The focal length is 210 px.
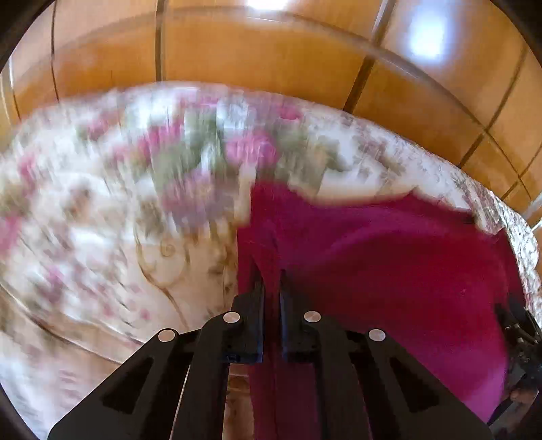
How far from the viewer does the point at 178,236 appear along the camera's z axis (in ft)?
0.419

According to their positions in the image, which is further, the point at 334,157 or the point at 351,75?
the point at 351,75

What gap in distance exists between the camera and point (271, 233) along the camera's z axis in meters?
0.132

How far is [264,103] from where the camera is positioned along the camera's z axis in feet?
0.777

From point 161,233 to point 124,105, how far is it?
217 millimetres

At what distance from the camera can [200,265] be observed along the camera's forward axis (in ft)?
0.397

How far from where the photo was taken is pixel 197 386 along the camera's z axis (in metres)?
0.043

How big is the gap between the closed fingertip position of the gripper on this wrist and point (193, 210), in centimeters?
7.2

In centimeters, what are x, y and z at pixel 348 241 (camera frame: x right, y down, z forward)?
(5.4, 1.0, 13.7)

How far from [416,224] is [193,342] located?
184 mm

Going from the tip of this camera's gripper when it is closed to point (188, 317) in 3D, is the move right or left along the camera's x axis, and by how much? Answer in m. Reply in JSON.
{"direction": "left", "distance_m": 0.045}

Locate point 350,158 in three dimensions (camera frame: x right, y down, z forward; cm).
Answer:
(8.6, -7.3, 20.5)

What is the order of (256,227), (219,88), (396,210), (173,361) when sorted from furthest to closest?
(219,88) > (396,210) > (256,227) > (173,361)

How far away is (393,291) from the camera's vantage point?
119 millimetres

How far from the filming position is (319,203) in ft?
0.521

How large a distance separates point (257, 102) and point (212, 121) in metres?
0.077

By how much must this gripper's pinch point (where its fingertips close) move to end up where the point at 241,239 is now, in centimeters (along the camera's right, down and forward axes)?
(-1.8, -2.6, 0.2)

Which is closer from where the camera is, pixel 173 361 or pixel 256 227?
pixel 173 361

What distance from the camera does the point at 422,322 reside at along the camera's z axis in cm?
10.8

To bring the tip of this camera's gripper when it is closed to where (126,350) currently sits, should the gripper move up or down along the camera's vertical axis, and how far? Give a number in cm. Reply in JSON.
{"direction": "down", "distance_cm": 3.4}

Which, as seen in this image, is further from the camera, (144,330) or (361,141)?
(361,141)

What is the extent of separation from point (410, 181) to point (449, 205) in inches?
3.20

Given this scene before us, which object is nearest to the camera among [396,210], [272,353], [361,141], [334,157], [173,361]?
[173,361]

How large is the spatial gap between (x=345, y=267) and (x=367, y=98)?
36.4cm

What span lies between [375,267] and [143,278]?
0.488 feet

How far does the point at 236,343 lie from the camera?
0.066m
